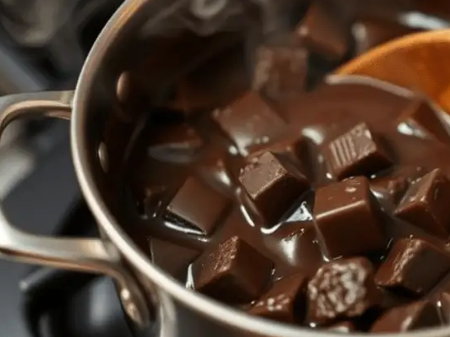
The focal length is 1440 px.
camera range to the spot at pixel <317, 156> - 43.6 cm
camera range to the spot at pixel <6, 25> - 48.1 cm
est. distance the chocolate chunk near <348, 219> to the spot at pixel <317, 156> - 4.4 cm
